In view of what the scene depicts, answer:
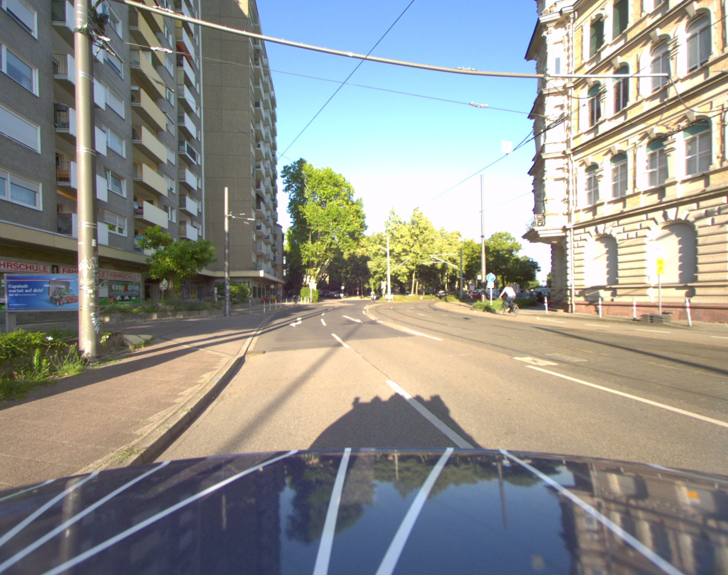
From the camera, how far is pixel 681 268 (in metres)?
13.4

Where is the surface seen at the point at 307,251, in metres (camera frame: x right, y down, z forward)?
(-9.88, -6.10, 51.09)

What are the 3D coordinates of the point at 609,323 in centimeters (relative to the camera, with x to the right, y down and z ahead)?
(1114, 168, 1440)

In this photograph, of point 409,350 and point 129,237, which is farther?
point 129,237

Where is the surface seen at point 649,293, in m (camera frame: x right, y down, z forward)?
(12.77, 0.31, 14.29)

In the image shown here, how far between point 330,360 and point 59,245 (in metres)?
15.0

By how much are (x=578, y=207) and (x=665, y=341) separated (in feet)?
33.8

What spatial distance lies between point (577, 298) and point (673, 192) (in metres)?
6.23

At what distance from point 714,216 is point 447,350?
12426 millimetres

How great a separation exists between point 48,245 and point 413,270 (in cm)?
5170

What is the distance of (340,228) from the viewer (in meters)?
50.3

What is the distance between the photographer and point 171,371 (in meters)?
6.10

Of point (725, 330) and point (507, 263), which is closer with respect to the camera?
point (725, 330)

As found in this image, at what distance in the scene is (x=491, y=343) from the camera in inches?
369

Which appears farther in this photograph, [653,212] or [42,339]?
[653,212]

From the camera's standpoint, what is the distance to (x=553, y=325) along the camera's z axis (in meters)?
14.1

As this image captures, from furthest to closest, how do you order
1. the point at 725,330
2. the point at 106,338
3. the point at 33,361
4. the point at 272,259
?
1. the point at 272,259
2. the point at 725,330
3. the point at 106,338
4. the point at 33,361

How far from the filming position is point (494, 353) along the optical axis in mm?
8019

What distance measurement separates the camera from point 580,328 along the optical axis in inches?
513

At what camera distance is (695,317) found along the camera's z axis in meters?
12.7

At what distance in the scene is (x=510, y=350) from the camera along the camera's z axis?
8227 millimetres

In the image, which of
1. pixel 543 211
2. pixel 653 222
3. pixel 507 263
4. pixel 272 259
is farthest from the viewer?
pixel 507 263

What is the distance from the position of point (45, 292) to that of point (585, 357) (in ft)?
43.3
